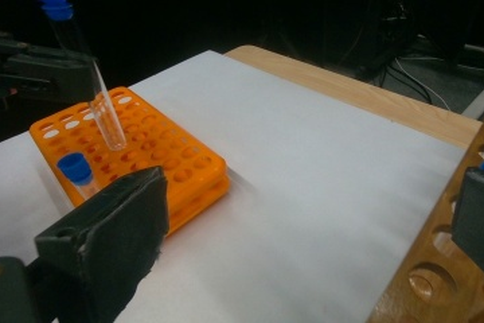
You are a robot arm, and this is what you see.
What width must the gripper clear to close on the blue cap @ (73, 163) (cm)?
2.2 centimeters
